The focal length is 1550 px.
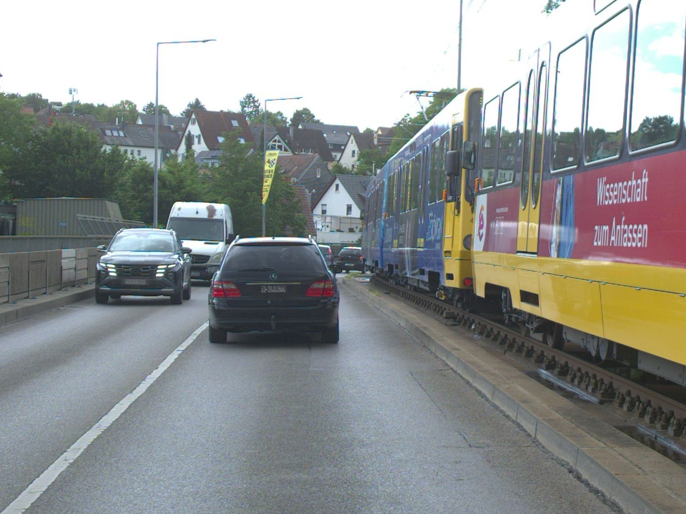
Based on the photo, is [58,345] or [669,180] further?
[58,345]

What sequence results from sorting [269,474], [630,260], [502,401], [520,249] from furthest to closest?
[520,249] → [502,401] → [630,260] → [269,474]

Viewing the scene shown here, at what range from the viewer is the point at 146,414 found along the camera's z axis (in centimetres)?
1317

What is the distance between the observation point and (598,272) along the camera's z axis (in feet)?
40.3

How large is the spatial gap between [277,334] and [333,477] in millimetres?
10295

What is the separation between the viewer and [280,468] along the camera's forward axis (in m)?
10.2

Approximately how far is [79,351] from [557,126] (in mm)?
7787

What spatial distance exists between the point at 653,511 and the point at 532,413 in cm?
432

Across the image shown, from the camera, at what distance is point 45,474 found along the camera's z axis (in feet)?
32.5

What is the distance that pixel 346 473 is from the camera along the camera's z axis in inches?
396

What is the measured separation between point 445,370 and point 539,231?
286 centimetres

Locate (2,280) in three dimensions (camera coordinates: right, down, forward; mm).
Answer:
(-5781, 398, 26268)

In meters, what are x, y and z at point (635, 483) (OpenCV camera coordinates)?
(1.64, 1.26, 8.72)

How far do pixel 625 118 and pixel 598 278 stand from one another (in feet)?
4.50

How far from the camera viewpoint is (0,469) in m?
10.1

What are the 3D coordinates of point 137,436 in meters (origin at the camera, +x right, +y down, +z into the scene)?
(-1.56, 1.35, 11.76)

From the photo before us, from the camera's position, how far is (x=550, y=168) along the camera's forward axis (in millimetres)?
15217

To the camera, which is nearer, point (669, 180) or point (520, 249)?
point (669, 180)

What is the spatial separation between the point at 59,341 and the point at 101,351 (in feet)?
6.06

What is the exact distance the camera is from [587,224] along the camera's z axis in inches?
503

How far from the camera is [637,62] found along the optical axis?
11.2m

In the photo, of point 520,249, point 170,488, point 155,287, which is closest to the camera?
point 170,488

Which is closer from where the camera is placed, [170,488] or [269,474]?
[170,488]
